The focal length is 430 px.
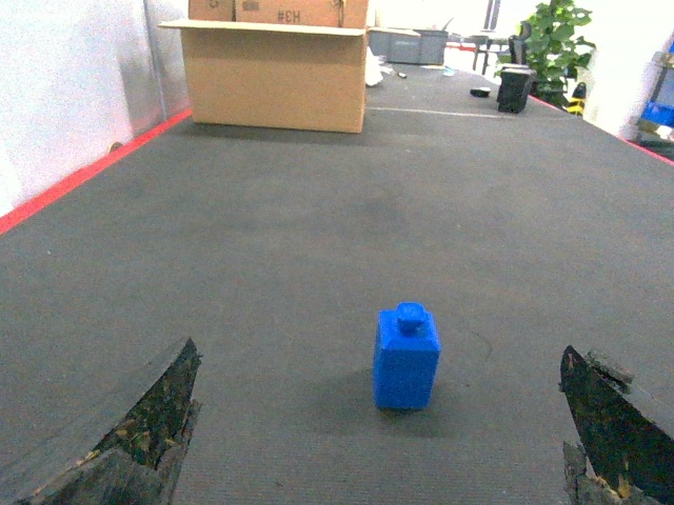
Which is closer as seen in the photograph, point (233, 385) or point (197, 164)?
point (233, 385)

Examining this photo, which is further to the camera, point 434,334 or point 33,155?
point 33,155

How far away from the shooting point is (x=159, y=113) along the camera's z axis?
1151 mm

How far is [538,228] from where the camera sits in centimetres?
68.1

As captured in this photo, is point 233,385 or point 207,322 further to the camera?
point 207,322

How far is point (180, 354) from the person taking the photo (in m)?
0.094

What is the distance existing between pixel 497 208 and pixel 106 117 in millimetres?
829

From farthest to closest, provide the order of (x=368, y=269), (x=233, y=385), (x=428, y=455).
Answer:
(x=368, y=269)
(x=233, y=385)
(x=428, y=455)

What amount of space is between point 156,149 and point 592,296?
88.5 cm

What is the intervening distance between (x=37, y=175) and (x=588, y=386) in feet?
2.867

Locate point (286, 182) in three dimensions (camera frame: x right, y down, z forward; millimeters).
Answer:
(-113, -153, 807)

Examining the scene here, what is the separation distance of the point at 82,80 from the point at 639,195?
3.692 feet

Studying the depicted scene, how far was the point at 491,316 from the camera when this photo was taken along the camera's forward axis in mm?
473

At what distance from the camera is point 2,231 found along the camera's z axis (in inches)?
23.76

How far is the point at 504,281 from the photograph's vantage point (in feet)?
1.762

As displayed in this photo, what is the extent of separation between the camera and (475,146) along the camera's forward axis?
3.600ft

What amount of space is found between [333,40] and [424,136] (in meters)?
0.340

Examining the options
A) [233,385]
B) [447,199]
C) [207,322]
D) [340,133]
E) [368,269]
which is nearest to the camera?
[233,385]

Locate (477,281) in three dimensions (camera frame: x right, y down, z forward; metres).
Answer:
(0.164, 0.023, 0.534)

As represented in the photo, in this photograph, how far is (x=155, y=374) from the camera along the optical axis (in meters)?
0.085

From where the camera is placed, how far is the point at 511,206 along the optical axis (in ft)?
2.485

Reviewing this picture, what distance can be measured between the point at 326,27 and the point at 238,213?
2.028 ft

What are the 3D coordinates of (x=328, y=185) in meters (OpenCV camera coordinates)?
(-0.035, -0.146, 0.800)
